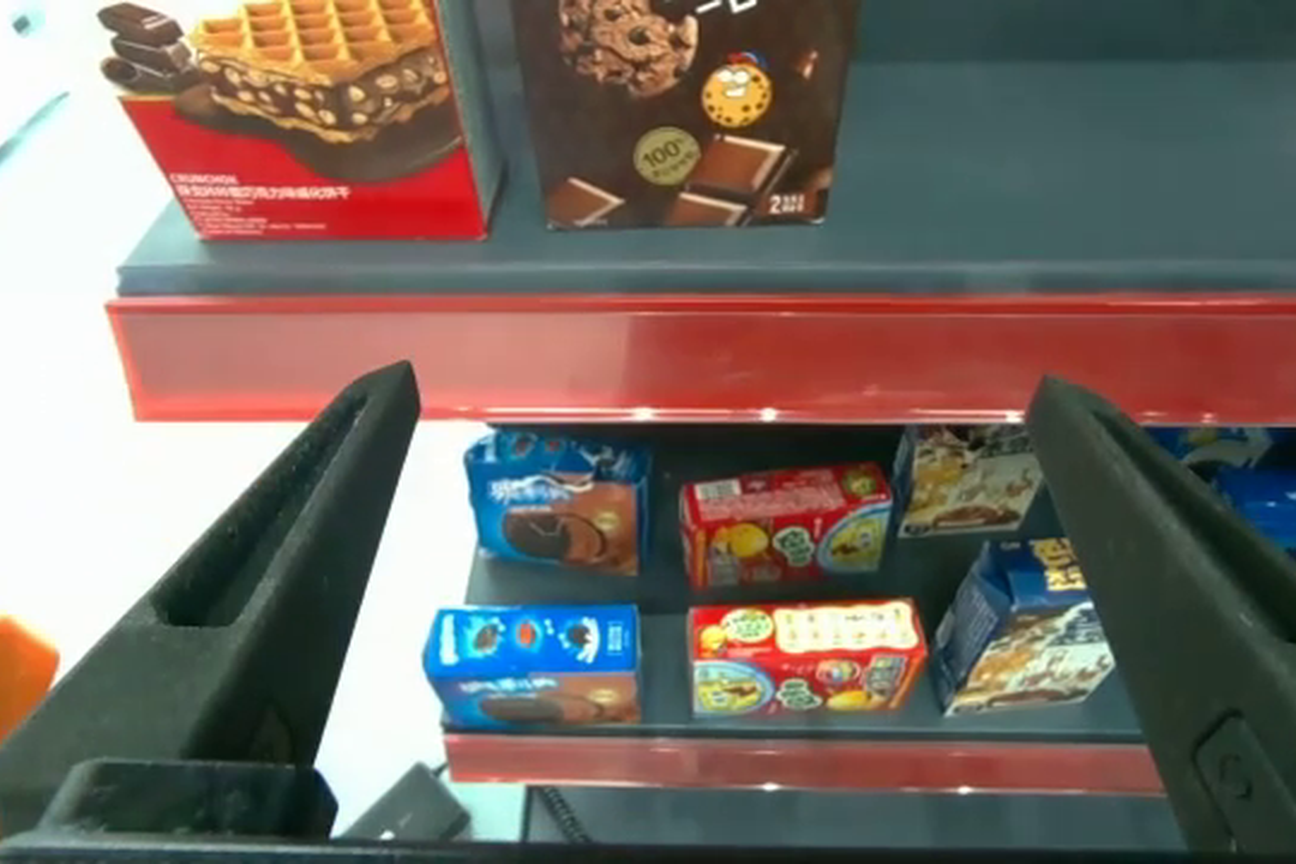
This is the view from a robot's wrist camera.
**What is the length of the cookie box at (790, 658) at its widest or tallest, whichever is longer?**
It measures roughly 5.8 in.

